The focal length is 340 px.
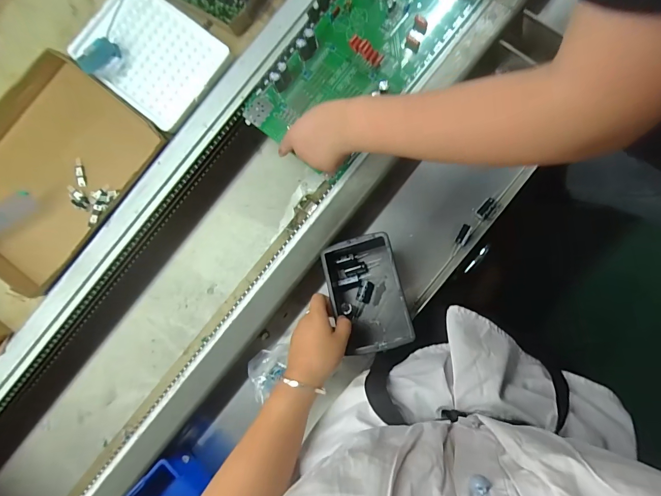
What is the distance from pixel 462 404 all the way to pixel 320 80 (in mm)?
450

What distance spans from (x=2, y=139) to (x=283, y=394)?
21.66 inches

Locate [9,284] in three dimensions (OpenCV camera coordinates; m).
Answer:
(-0.475, 0.053, 0.510)

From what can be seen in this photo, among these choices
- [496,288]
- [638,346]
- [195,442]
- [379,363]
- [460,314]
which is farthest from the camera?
[638,346]

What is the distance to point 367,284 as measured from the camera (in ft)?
1.615

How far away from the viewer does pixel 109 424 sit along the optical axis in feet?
2.094

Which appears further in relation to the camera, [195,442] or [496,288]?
[496,288]

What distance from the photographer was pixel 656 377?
155.9 centimetres

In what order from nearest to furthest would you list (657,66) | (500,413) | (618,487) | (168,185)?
(618,487) → (657,66) → (500,413) → (168,185)

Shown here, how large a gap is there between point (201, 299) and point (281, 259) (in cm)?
22.9

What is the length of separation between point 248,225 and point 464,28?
1.485 feet

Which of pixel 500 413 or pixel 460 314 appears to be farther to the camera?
pixel 460 314

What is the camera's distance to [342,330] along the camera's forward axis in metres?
0.424

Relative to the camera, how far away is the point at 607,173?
466mm

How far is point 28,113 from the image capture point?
52.6 cm

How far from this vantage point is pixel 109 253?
1.710 feet

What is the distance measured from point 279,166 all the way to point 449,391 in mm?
451

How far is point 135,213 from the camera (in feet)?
1.665

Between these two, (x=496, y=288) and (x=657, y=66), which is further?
(x=496, y=288)

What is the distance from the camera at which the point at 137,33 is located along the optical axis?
51.5 cm

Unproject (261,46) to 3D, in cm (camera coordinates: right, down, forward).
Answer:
(-10.1, -29.6, 49.5)

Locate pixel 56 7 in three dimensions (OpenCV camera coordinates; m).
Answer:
(-0.431, -0.377, 0.528)

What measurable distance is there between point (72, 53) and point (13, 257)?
31.9 centimetres
